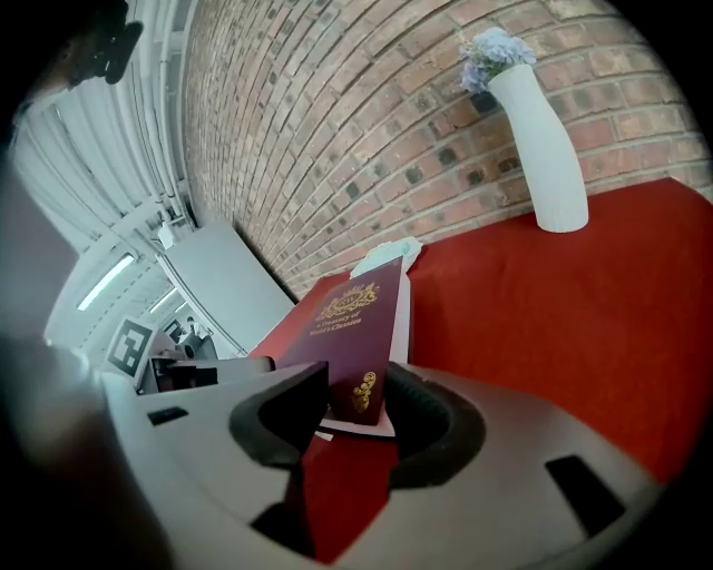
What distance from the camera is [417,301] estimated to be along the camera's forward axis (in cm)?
26.5

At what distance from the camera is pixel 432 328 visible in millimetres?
199

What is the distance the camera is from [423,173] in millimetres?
318

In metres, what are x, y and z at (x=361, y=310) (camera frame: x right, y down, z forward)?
(0.005, 0.024, 0.144)

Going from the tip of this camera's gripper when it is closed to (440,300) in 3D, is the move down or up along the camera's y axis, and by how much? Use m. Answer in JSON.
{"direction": "up", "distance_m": 0.027}

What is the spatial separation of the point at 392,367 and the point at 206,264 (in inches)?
49.92

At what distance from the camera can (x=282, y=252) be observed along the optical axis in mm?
944

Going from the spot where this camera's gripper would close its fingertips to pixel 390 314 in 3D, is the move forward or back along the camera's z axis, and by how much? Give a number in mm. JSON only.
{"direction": "forward", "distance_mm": 21}

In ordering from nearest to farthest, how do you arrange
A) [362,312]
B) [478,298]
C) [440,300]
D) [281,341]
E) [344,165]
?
[362,312]
[478,298]
[440,300]
[344,165]
[281,341]

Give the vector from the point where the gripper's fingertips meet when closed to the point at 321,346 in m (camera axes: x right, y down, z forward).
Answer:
(-0.021, 0.001, 0.027)

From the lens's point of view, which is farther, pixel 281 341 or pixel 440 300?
pixel 281 341

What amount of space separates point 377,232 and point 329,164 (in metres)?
0.25

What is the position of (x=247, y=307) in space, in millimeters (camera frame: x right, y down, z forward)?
(-722, 172, 1012)

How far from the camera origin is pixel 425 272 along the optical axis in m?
0.32

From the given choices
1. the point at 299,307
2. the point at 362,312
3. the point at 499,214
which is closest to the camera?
the point at 362,312

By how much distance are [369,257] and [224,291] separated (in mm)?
1020

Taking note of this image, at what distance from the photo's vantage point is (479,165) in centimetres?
24.5

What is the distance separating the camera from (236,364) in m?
0.13

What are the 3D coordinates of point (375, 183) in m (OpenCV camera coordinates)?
(0.053, -0.256, 0.396)

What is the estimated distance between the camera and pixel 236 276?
0.99 metres

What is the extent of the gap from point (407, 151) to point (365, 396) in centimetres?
42.9

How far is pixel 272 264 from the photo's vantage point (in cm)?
116.8

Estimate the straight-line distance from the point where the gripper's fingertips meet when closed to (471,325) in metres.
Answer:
0.15

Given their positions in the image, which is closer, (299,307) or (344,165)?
(344,165)

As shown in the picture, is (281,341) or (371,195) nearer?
(371,195)

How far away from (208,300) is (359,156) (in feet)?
3.73

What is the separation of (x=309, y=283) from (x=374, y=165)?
2.559 feet
